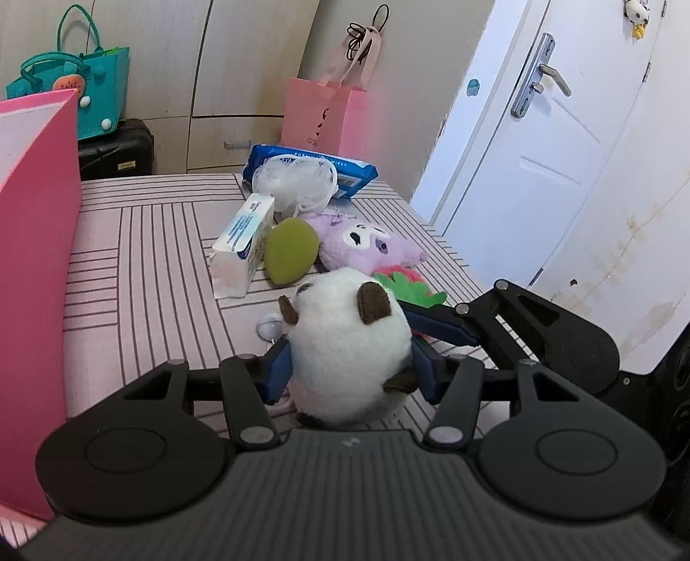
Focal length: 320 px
Between the surface at <439, 190> and the surface at <295, 502>, the lens is nearest to the surface at <295, 502>.
The camera's distance to the surface at <361, 91> comes out to 0.643 m.
The camera sees the surface at <461, 379> at a depth of 0.087 m.
Relative to the camera, the surface at <225, 83> is deeper than the surface at <567, 63> by 0.302 m.
